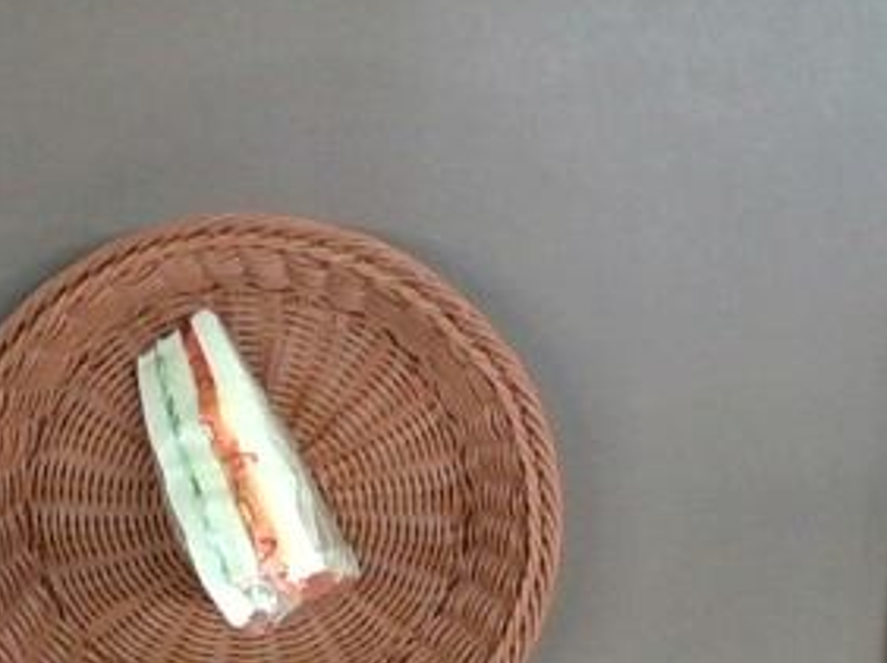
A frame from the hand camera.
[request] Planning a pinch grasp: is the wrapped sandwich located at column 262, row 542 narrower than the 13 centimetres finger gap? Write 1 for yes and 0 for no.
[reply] 1
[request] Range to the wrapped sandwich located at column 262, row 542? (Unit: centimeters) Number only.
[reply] 50.4
